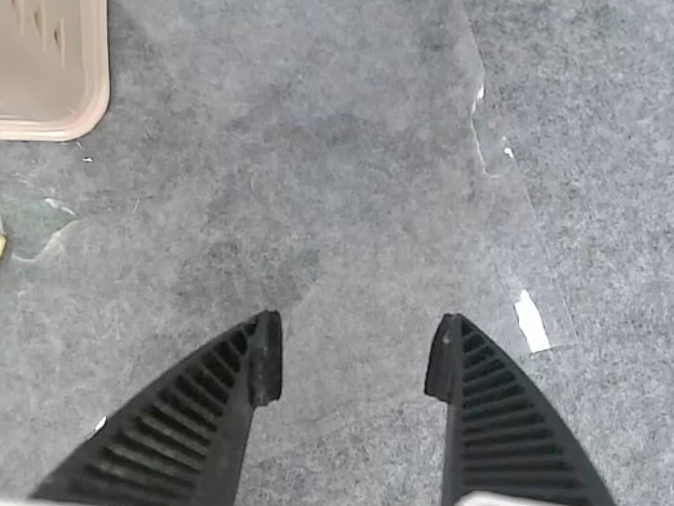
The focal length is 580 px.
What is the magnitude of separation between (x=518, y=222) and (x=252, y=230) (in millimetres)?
108

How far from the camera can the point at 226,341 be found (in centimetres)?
11.9

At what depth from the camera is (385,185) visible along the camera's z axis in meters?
0.23

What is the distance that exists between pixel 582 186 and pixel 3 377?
9.34 inches

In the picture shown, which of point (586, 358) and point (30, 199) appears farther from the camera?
point (586, 358)

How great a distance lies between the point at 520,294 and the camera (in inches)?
9.45

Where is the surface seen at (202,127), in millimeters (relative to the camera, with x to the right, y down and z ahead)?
(-51, -48, 220)

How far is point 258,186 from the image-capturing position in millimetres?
224

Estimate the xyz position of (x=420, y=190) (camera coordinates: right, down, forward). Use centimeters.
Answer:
(3.3, -2.5, 23.2)

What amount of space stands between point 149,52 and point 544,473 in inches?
7.72

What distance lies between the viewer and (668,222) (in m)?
0.25

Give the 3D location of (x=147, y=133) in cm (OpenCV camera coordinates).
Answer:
(-7.1, -4.5, 21.7)

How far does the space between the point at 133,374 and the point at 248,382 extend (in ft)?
0.40

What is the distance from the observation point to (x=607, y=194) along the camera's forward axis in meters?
0.24

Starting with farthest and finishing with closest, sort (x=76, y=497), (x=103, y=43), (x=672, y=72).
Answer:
1. (x=672, y=72)
2. (x=103, y=43)
3. (x=76, y=497)

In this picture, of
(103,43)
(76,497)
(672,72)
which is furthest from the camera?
(672,72)

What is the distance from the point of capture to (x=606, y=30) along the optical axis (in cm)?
23.9

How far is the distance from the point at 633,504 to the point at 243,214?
203 mm

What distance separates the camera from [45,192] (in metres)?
0.21

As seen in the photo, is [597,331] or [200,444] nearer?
[200,444]

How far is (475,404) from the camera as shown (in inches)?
4.01

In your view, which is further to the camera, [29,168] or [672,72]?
[672,72]
